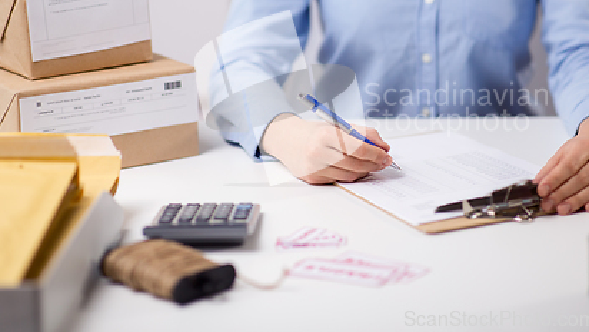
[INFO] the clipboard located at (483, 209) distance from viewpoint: 1025 millimeters
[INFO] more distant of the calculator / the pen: The pen
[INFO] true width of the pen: 11 millimeters
